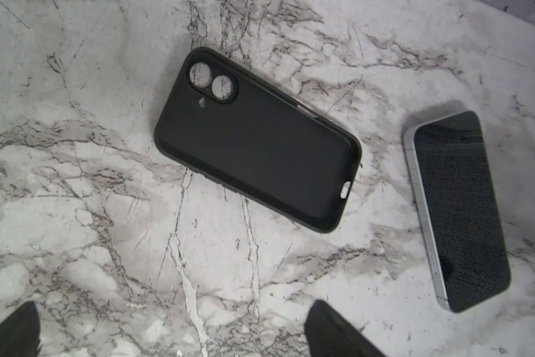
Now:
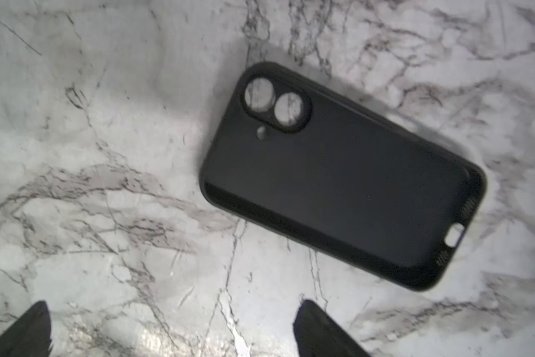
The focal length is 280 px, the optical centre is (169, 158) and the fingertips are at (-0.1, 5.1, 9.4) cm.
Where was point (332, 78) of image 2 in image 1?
[252, 68]
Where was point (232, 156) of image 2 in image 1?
[180, 119]
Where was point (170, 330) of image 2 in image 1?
[125, 273]
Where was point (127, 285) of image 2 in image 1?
[88, 229]
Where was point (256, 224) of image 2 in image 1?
[202, 175]
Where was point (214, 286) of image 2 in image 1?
[165, 231]
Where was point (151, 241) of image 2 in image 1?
[111, 188]
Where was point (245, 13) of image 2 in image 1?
[189, 17]
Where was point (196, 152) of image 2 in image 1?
[151, 115]
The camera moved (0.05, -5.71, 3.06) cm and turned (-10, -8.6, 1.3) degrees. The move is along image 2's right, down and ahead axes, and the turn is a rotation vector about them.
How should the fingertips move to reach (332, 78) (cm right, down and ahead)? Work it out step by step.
Same point in image 1: (252, 68)
Lens distortion: small
With the camera's turn undone = (252, 68) rotated by (10, 8.6, -1.3) degrees = (306, 0)
Shift in y = 0 − 78 = -78 px
Pixels from centre = 0 − 158 = -158 px
Depth = (focal length × move down − pixels from centre × move ahead) / shift = (280 × (-5.71) − (-158) × 3.06) / (-78) = (-1598.8 − (-483.48)) / (-78) = -1115.32 / (-78) = 14.3 cm
Right of the camera ≈ 8.2 cm
Down from the camera ≈ -3.9 cm
From the fingertips = (right, down, depth) − fingertips = (8.2, -3.9, 14.3) − (-0.1, 5.1, 9.4) = (8.3, -9.0, 4.9) cm
Between the fingers? no
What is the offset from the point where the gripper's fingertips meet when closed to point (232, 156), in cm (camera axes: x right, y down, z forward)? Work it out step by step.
Same point in image 1: (180, 119)
Lens distortion: small
With the camera's turn undone = (180, 119) rotated by (10, 8.6, -1.3) degrees = (223, 65)
Shift in y = 65 − 156 = -91 px
Pixels from centre = 65 − 158 = -93 px
Depth = (focal length × move down − pixels from centre × move ahead) / shift = (280 × (-5.71) − (-93) × 3.06) / (-91) = (-1598.8 − (-284.58)) / (-91) = -1314.22 / (-91) = 14.4 cm
Right of the camera = (x − centre x) × depth / focal length = (232 − 169) × 14.4 / 280 = 3.2 cm
Down from the camera = (y − centre y) × depth / focal length = (156 − 158) × 14.4 / 280 = -0.1 cm
From the fingertips = (right, down, depth) − fingertips = (3.2, -0.1, 14.4) − (-0.1, 5.1, 9.4) = (3.3, -5.2, 5.0) cm
Between the fingers? no
